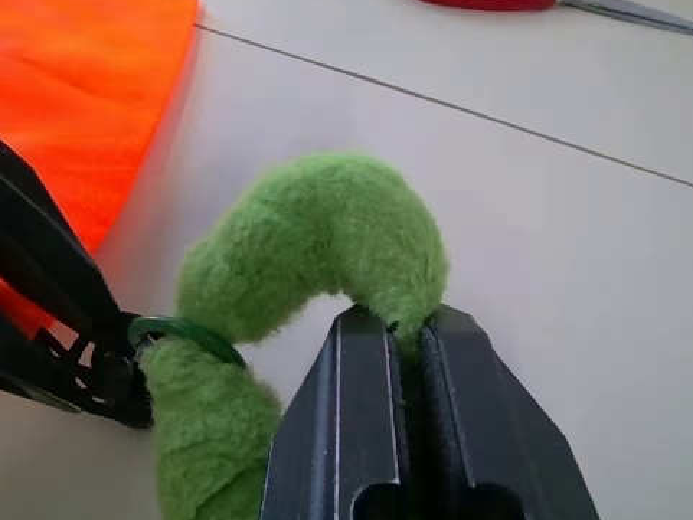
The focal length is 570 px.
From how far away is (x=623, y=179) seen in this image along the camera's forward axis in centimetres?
21.1

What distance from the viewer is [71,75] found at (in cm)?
20.9

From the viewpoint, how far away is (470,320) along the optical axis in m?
0.086

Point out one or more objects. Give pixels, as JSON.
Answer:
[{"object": "green ring itself", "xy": [317, 245]}]

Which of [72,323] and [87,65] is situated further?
[87,65]

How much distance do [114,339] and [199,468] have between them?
0.051m

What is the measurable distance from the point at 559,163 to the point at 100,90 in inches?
6.74

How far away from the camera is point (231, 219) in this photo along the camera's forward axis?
0.098 metres

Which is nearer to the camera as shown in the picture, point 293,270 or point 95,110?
point 293,270

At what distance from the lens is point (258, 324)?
3.66 inches

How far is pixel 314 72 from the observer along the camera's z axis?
246 mm

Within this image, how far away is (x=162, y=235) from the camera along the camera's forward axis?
6.75 inches

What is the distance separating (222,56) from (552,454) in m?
0.230

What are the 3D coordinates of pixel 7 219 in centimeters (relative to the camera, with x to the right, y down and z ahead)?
(-6.7, -0.8, 11.2)

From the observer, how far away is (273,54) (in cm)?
25.4

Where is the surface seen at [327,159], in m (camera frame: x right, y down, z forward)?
(-0.003, -0.017, 0.099)

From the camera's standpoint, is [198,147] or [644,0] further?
[644,0]
